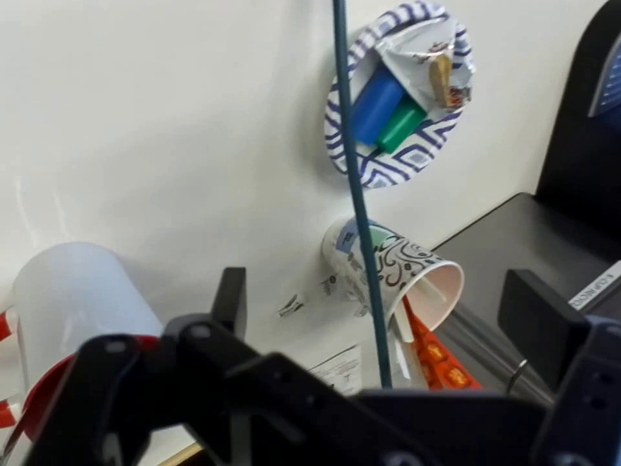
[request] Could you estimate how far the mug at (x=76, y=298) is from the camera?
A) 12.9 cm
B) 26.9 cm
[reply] B) 26.9 cm
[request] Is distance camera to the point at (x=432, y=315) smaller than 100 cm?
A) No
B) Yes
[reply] B) Yes
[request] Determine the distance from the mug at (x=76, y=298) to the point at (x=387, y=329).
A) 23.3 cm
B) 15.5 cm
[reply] A) 23.3 cm
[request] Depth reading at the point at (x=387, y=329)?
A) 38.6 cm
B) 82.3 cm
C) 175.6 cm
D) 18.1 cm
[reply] A) 38.6 cm
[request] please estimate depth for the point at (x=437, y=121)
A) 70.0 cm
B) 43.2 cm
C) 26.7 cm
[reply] B) 43.2 cm
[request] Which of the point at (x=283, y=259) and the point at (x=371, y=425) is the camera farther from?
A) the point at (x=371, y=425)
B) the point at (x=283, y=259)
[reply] B) the point at (x=283, y=259)
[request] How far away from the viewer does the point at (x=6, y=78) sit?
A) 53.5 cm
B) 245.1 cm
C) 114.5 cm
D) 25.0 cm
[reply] D) 25.0 cm
